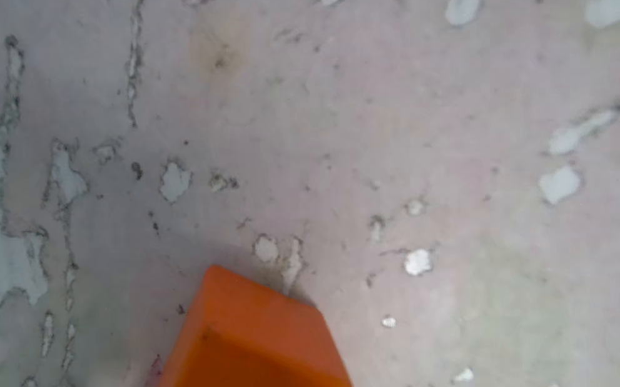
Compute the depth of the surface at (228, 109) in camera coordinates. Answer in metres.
0.087 m
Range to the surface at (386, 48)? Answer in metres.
0.090 m
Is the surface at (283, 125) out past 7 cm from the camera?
Yes
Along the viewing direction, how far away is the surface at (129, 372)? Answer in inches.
3.8 in
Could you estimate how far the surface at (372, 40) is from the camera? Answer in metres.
0.089 m
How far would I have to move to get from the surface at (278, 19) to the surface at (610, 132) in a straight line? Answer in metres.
0.068 m
